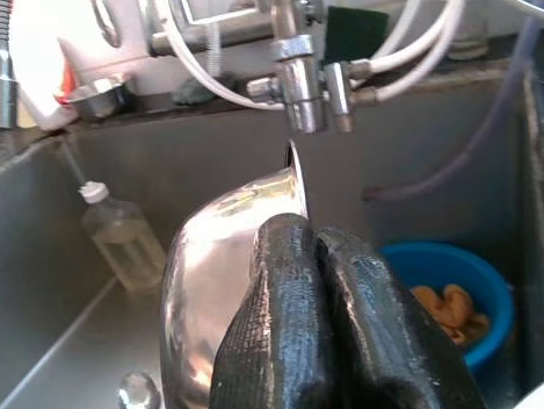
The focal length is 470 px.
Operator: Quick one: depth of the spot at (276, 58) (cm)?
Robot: It's 25.6 cm away.
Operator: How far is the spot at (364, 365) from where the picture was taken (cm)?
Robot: It's roughly 6.0 cm from the lens.
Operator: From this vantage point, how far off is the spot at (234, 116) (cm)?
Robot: It's about 47.4 cm away.
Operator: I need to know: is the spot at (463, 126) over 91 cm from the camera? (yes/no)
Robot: No.
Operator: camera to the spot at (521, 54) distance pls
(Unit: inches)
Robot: I'd say 13.4 in.
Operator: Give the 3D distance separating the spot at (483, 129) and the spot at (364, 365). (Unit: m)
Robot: About 0.363 m apart.
